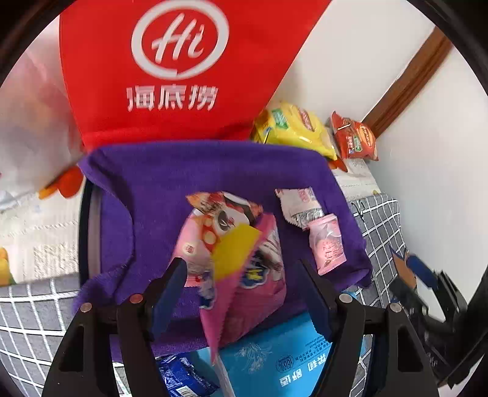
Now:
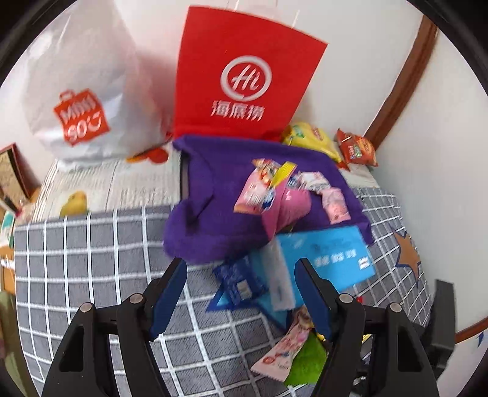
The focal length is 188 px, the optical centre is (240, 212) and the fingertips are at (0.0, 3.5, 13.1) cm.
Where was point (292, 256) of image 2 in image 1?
[244, 385]
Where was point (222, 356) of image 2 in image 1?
out of view
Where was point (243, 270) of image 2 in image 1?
[182, 374]
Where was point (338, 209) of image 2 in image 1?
[331, 251]
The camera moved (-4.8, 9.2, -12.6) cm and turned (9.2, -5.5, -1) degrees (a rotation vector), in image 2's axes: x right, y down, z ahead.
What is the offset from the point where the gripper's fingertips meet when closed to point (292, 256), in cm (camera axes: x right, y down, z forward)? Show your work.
In image 1: (244, 385)
Lens distortion: too large to triangulate
Estimated depth ~ 20.0 cm
Right of the camera ~ 5.8 cm
Down from the camera ~ 4.9 cm
From the fingertips = (right, down, depth) - fingertips = (5.8, 4.9, 20.0) - (0.0, 3.5, 13.1) = (5.8, 1.4, 6.9) cm
Would closing now pinch that exact spot? no
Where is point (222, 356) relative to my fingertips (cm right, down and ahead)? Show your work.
In image 1: out of view, so can't triangulate
Estimated depth ~ 16.6 cm
Right of the camera ~ -2.1 cm
Down from the camera ~ 16.4 cm
From the fingertips = (right, down, depth) - fingertips = (-2.1, 16.4, 16.6) - (0.0, 3.5, 13.1) = (-2.1, 12.9, 3.5) cm
Would closing now pinch that exact spot? no
